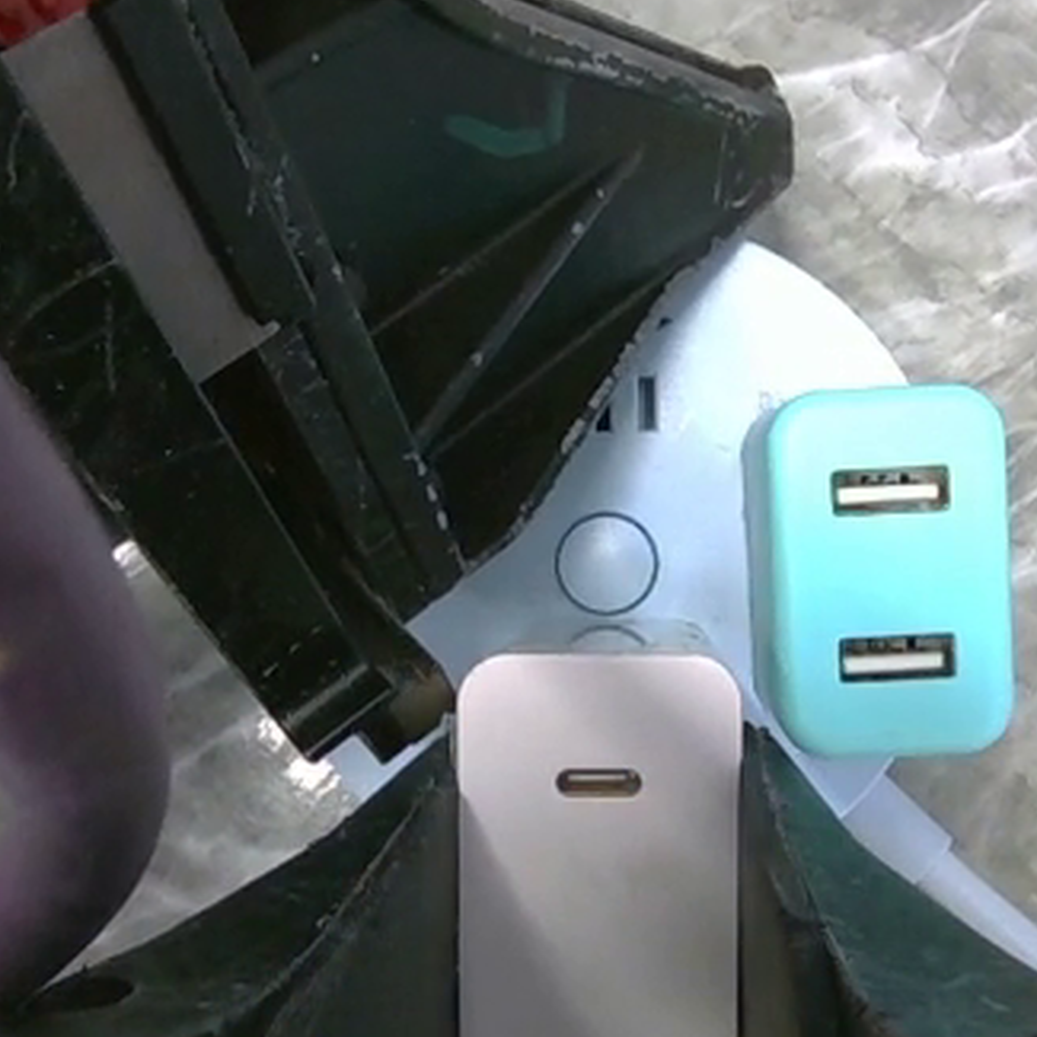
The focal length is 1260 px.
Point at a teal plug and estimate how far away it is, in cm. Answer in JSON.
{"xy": [872, 492], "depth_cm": 13.8}
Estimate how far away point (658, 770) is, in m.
0.129
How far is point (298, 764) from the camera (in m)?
0.213
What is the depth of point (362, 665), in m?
0.121
